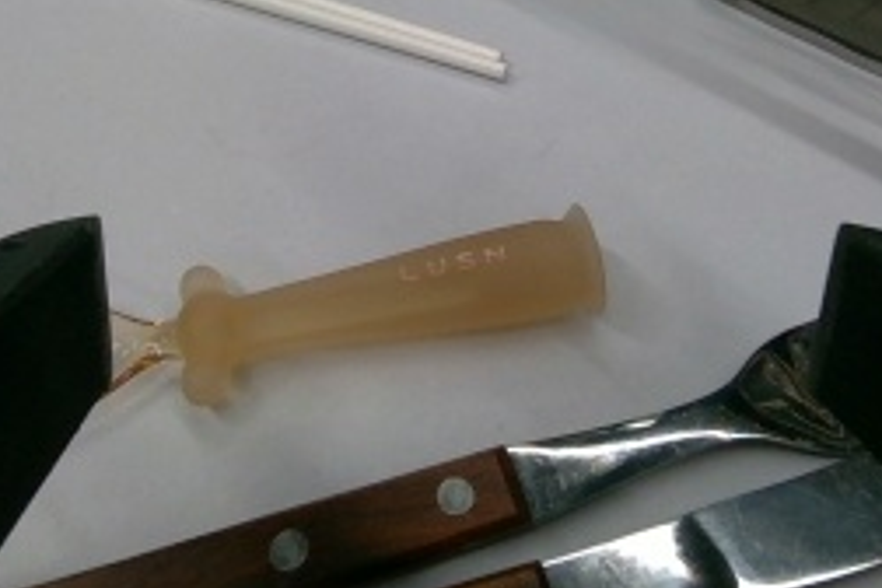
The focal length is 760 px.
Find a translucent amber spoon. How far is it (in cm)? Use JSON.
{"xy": [393, 295], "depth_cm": 13.9}
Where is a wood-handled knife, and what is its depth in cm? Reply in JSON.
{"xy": [764, 544], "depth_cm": 11.3}
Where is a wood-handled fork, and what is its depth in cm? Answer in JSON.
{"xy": [621, 446], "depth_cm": 12.7}
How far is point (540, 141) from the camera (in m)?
0.175
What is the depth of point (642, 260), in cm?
15.2
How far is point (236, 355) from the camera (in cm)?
14.1
